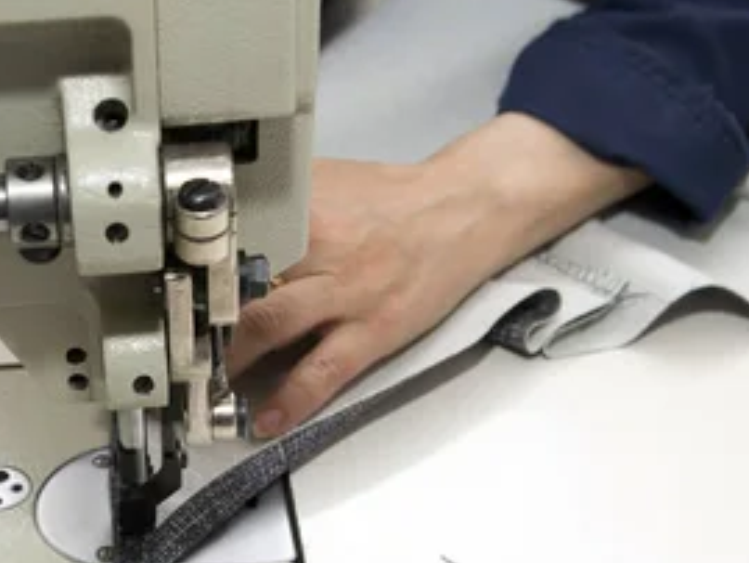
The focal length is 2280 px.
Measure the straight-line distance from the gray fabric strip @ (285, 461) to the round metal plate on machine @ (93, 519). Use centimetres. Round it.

6 cm

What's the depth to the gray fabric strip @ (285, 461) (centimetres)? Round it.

63 cm

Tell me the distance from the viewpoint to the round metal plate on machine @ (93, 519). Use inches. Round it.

24 in

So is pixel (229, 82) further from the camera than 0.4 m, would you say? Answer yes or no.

yes

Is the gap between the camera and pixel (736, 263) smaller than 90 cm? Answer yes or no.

yes

